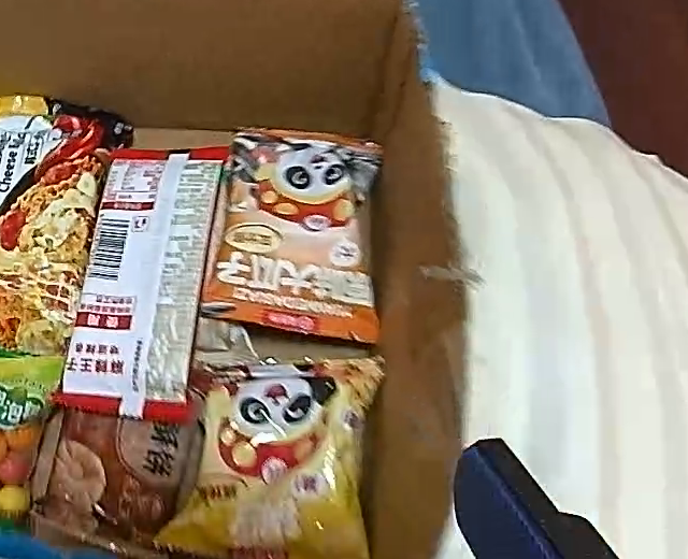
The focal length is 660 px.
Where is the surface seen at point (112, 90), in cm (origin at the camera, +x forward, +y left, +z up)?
(33.8, 12.4, 10.4)

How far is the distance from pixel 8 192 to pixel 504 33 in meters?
0.74

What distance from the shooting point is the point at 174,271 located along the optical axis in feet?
0.94

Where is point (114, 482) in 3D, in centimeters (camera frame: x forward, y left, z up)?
(26.2, 9.4, -8.7)

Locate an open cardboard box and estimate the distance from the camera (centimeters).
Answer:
(430,197), 25.8 centimeters

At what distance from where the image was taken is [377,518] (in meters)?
0.25

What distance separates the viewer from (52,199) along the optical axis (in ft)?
0.98

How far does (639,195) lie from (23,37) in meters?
0.38

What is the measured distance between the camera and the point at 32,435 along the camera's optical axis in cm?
26.2

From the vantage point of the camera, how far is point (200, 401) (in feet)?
0.90

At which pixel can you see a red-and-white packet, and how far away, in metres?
(145, 272), 0.285 metres

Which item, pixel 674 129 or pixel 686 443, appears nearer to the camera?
pixel 686 443

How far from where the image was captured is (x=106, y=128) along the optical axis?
1.091ft

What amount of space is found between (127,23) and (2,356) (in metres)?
0.17

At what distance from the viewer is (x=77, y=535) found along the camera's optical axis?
256mm

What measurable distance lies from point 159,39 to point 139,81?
3.2 cm

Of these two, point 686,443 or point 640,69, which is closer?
point 686,443

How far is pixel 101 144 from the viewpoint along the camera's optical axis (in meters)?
0.32

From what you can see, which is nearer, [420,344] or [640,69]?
[420,344]
